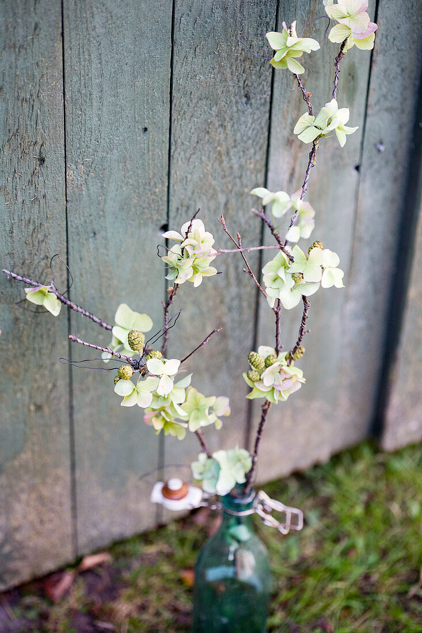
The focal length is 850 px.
Q: Quick question, how long is the pale green hydrangea blossom at column 184, row 410?
A: 4.0 inches.
Q: Give the 3D distance separating the dried stem at column 305, row 182 and the wire bail clasp at column 278, row 507.
A: The distance is about 13.8 inches.
Q: wondering how long the swing-top bottle closure at column 199, row 499 is
A: Looks like 6.1 inches.
Q: Please estimate how far the thin twig at column 174, row 293 lies from the bare branch at column 257, row 445.
A: approx 7.0 inches
Q: What is the longest measurement of the wire bail clasp at column 278, row 507?
A: Somewhere around 2.2 inches.
Q: Looking at the picture, what's the actual width of the wire bail clasp at column 278, row 507?
A: My estimate is 1.1 inches.
Q: how far is the pale green hydrangea blossom at column 184, row 410 from the swing-top bottle closure at column 199, row 499 in real life
A: The distance is about 5.8 inches.
Q: Which object has the greater depth, the bare branch at column 257, row 445 or the dried stem at column 305, row 182?
A: The bare branch.
